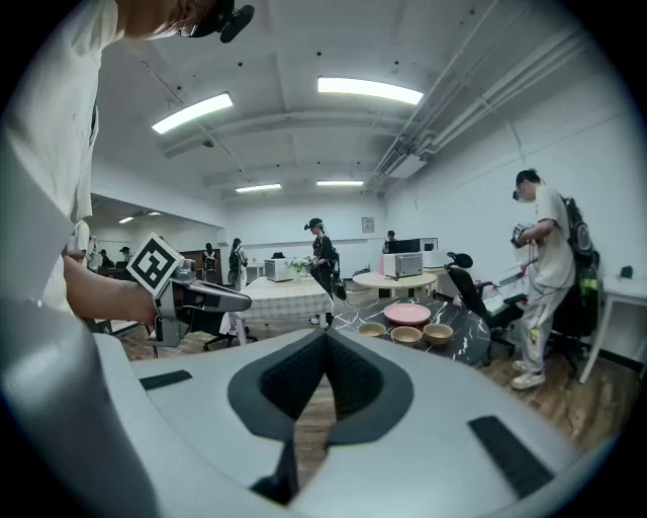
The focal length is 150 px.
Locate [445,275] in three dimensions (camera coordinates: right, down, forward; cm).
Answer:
(240.7, 39.3, 259.6)

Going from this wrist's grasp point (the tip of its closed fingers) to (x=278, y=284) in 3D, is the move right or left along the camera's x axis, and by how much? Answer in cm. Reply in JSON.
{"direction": "left", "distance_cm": 50.9}

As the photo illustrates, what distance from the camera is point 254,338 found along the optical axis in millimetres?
1658

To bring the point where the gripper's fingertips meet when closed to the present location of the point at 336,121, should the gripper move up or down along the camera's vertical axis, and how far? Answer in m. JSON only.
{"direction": "up", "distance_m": 2.455}

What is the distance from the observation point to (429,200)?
287.5cm

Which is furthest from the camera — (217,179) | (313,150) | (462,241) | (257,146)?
(217,179)

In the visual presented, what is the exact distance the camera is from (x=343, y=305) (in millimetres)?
2998

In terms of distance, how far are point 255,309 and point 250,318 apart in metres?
0.09

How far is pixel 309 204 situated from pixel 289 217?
0.79 meters

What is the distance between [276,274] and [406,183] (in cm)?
400.2

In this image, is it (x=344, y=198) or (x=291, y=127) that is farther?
(x=344, y=198)

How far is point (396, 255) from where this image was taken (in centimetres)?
160.7

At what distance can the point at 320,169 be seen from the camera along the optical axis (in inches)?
154.61

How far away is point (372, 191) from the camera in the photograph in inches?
193.04

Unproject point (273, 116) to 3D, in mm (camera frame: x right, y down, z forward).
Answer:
(-878, -2365, 1989)

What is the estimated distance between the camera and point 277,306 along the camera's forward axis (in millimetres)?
1151

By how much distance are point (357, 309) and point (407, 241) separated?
7.312 ft

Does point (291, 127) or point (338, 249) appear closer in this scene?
point (291, 127)

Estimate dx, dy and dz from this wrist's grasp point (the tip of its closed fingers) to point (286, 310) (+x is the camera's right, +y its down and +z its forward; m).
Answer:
(-0.301, 0.379, 1.059)

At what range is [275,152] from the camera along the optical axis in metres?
3.07

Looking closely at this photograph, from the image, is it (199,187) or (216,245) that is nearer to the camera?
(199,187)

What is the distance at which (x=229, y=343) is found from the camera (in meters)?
1.45

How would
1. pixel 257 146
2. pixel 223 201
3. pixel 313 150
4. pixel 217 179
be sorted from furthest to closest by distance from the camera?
pixel 223 201, pixel 217 179, pixel 313 150, pixel 257 146

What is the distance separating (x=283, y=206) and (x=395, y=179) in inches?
145.67

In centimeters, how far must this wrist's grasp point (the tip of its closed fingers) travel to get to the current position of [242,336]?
136.4

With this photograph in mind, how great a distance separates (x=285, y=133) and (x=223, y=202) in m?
3.56

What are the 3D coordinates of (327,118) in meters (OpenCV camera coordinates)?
(0.033, -2.450, 2.189)
